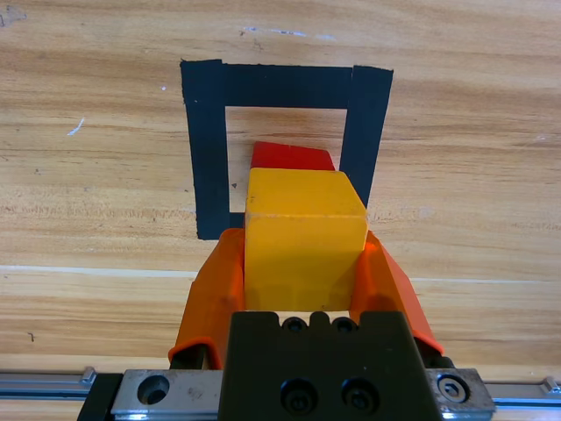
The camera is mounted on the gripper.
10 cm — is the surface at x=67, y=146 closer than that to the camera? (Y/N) N.
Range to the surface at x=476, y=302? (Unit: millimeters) About 245 mm.
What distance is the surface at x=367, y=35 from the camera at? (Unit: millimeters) About 157 mm.
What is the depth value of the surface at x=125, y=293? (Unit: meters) About 0.240 m.
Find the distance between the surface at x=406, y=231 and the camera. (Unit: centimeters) About 21.3 cm.
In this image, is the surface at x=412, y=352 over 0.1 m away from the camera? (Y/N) N.
